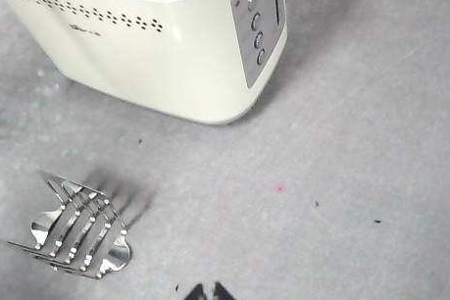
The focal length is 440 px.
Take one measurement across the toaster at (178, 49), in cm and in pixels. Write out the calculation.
Real size ≈ 23.9 cm
Endpoints: (43, 49), (282, 49)
Size in pixels = 282 − 43 = 239 px
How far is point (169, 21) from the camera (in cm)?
31.4
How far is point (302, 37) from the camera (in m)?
0.475
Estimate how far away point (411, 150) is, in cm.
40.2
